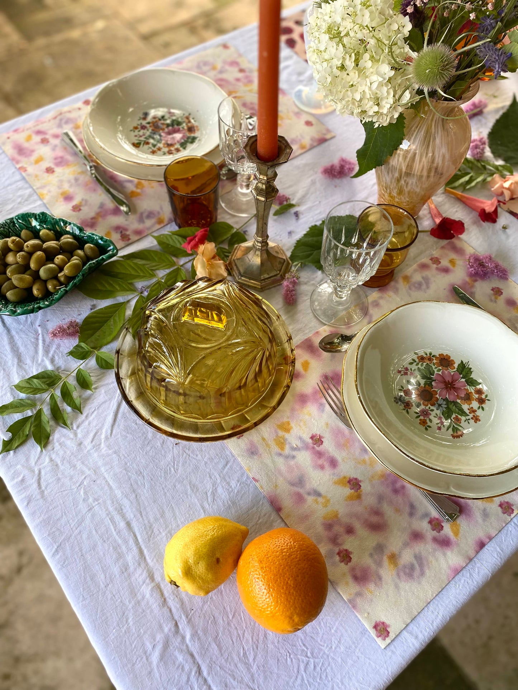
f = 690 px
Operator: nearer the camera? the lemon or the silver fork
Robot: lemon
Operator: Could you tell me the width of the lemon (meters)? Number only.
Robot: 0.058
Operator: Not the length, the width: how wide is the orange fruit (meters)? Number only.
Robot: 0.074
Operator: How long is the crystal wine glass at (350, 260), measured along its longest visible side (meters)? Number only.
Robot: 0.133
